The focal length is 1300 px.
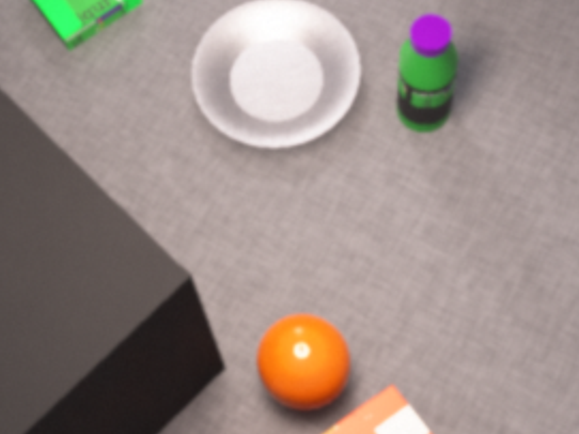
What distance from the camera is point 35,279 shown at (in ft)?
2.674

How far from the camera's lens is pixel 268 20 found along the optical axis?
1121 mm

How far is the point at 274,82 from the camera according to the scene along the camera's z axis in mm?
1109

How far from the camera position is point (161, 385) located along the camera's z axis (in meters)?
0.928

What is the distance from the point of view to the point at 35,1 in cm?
112.4

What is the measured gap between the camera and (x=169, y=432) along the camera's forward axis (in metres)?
1.012

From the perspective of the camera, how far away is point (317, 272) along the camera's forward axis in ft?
3.451

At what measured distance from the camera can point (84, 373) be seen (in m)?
0.792

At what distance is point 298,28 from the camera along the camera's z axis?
3.673 feet
